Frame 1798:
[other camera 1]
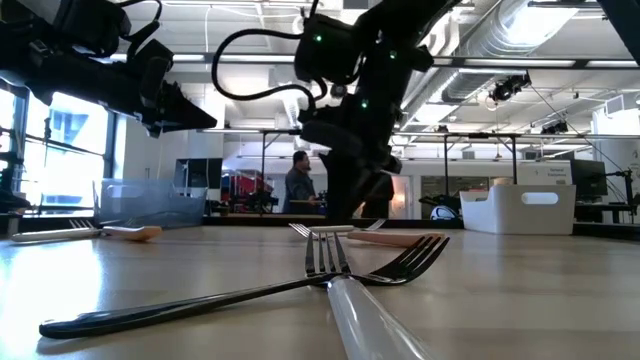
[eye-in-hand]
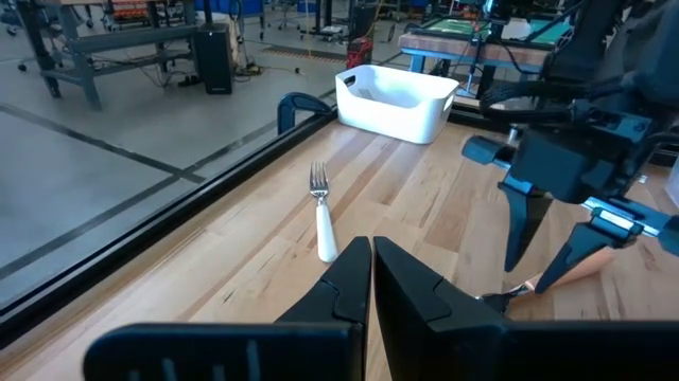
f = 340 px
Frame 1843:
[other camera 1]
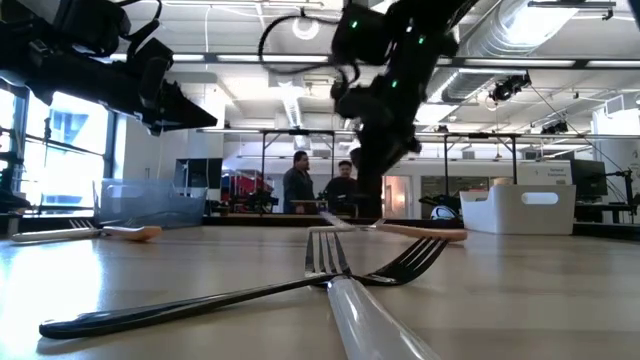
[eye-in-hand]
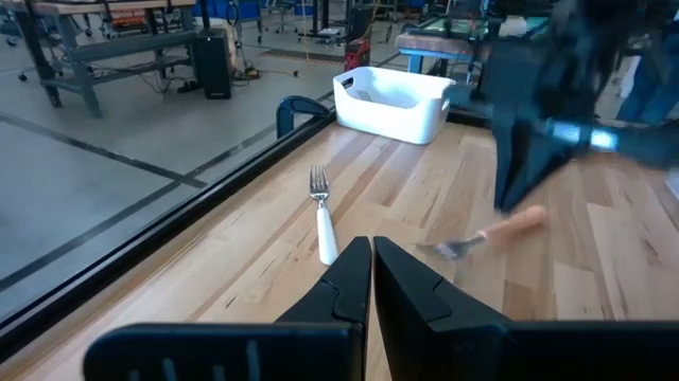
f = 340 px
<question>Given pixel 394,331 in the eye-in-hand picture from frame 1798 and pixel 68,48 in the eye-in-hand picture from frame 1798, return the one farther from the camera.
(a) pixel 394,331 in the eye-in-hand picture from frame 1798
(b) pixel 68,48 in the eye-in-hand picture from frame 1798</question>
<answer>b</answer>
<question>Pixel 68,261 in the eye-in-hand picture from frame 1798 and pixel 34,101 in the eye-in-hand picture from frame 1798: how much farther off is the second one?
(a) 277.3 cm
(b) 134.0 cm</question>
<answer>a</answer>
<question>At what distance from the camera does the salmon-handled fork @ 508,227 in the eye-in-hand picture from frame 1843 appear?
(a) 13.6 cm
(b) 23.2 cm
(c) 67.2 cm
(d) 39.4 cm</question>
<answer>d</answer>
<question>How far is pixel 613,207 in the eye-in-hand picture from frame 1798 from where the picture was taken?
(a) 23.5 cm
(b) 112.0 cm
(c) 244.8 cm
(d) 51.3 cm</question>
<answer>a</answer>
